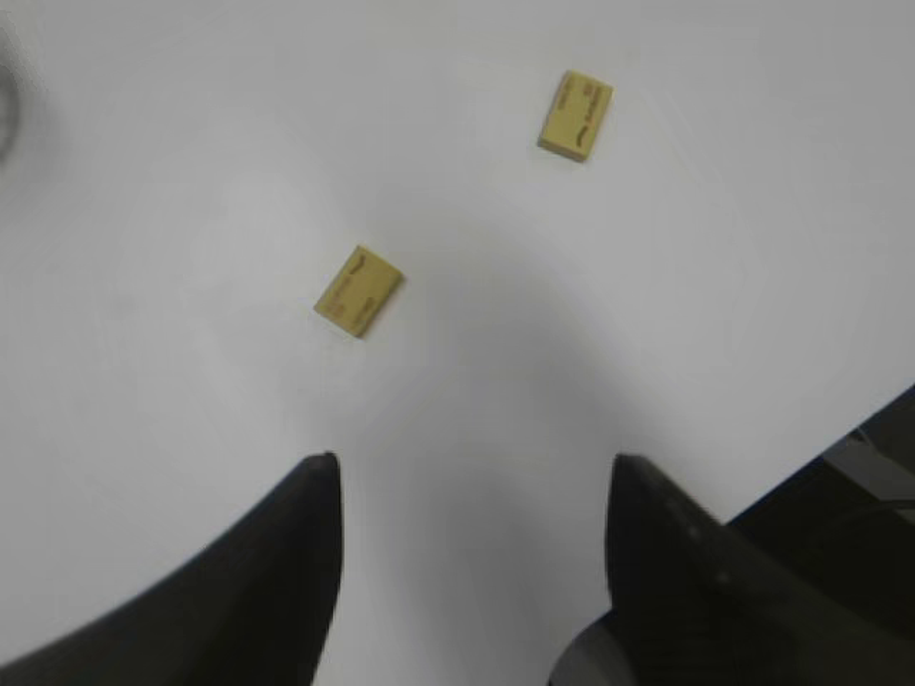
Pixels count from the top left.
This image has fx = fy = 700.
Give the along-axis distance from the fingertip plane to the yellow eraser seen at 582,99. 21.7 cm
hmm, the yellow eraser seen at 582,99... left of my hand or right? right
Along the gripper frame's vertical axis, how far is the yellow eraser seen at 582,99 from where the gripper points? up: 5.0 cm
